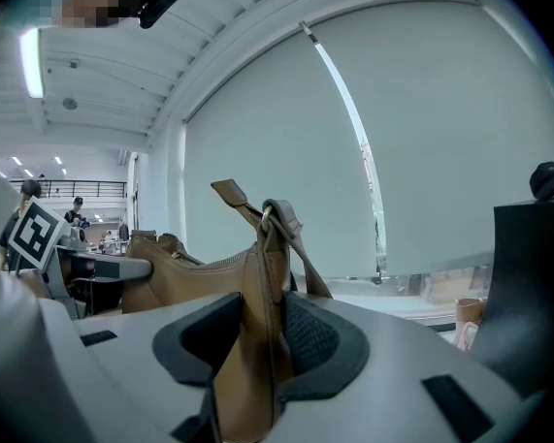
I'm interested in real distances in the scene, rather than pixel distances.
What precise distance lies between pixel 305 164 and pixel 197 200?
1.106m

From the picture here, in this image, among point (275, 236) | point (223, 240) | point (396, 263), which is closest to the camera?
point (275, 236)

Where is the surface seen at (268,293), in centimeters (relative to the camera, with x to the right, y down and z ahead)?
(-0.5, 4.5, 8.6)

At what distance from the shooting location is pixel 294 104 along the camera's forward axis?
76.5cm

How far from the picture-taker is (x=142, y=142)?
1.764 m

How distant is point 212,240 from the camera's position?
122.4 cm

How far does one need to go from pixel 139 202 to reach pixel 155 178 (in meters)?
1.506

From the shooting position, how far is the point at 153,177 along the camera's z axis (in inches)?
66.01

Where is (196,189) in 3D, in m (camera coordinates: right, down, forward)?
(-0.810, -0.324, 1.328)

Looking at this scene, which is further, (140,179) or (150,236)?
(140,179)

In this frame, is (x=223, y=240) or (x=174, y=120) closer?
(x=223, y=240)

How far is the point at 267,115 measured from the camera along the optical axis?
0.869 metres

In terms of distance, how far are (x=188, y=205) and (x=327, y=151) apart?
1436 millimetres

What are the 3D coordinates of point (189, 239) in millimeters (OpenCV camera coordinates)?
(-965, 209, 1453)

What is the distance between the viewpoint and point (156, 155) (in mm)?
1639

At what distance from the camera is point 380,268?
0.614 meters

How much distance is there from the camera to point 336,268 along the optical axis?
736 mm

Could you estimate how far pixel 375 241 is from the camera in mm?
629

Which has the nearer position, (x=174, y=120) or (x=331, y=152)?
(x=331, y=152)

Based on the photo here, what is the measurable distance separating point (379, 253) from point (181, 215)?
1.777 m

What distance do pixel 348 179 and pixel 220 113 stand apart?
1254mm

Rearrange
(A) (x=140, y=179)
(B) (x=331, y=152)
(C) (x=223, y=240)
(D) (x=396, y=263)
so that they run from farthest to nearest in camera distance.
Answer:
(A) (x=140, y=179) → (C) (x=223, y=240) → (B) (x=331, y=152) → (D) (x=396, y=263)

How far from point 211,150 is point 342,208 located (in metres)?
1.204
